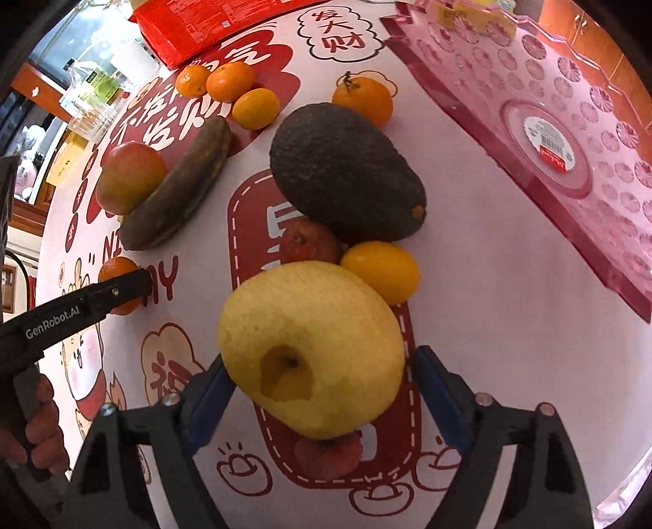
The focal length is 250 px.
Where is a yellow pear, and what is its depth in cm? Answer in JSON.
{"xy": [309, 340], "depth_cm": 7.1}
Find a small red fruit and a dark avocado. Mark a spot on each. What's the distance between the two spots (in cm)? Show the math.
Small red fruit: at (306, 239), depth: about 11.5 cm
Dark avocado: at (333, 164), depth: about 9.2 cm
Gap in the image plane: about 3.0 cm
Depth gap = 11.5 - 9.2 = 2.3 cm
Distance = sqrt(gap in the image plane^2 + depth gap^2) = sqrt(3.0^2 + 2.3^2) = 3.8 cm
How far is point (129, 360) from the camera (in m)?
0.158
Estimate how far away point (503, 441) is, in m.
0.047
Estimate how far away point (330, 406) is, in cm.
7.1
